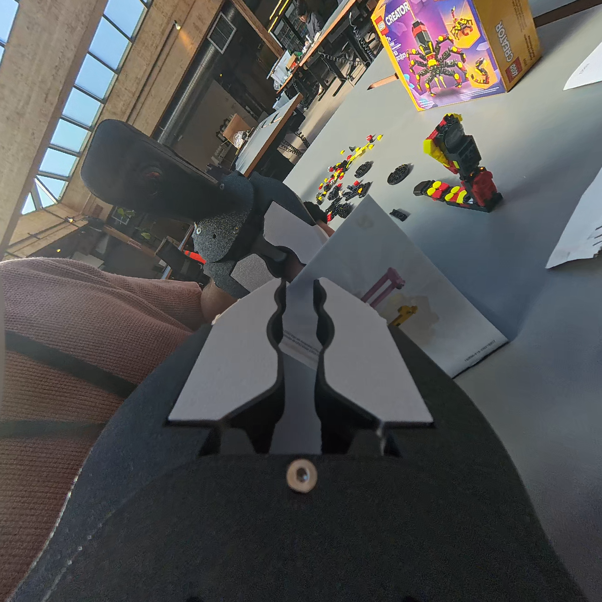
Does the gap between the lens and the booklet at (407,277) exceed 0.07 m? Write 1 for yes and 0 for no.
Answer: 1
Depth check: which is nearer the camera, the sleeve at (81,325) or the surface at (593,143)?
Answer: the surface at (593,143)
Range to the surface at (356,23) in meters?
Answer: 2.792 m
